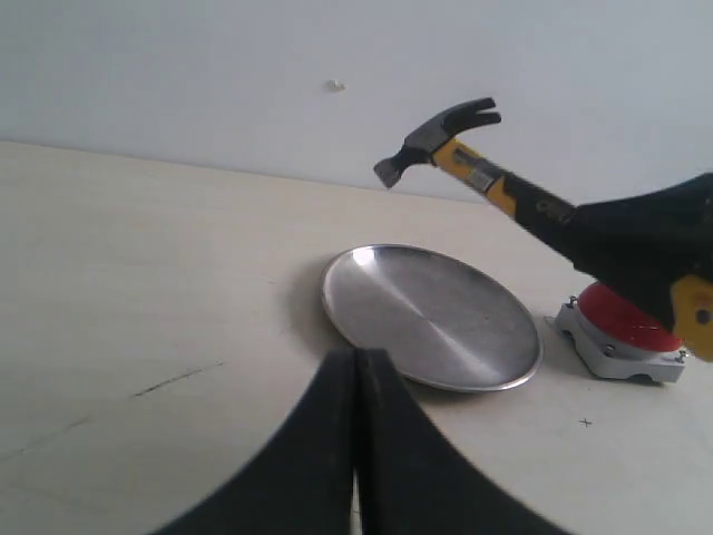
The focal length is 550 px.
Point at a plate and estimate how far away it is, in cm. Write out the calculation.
Pixel: (453, 331)
Edges: (327, 265), (535, 370)
Size in pixels = sqrt((535 - 327)**2 + (370 - 265)**2) = 233 px
True size ~ 19.8 cm
Distance = focal length * true size / size in pixels = 550 * 19.8 / 233 = 46.7 cm
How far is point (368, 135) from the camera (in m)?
0.698
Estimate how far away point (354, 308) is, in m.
0.480
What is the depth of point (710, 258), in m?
0.247
